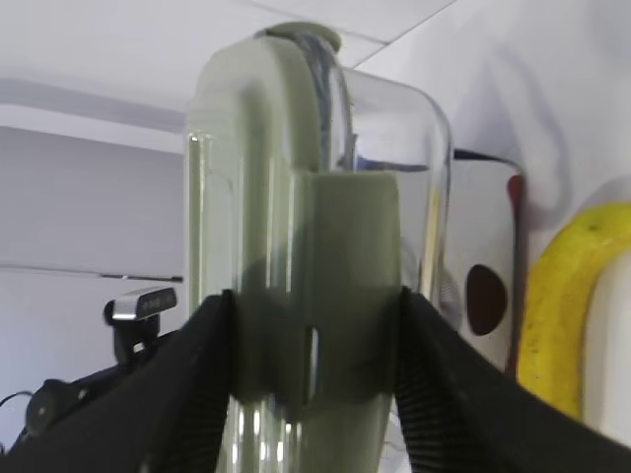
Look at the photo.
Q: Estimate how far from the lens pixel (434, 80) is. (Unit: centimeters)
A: around 58.6 cm
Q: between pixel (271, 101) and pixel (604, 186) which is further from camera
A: pixel (604, 186)
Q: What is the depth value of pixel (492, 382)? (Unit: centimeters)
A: around 7.8 cm
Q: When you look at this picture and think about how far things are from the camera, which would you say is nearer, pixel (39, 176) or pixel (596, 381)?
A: pixel (596, 381)
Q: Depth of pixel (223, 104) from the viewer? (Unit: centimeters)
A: around 12.4 cm
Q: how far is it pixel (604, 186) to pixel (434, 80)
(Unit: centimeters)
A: around 28.5 cm
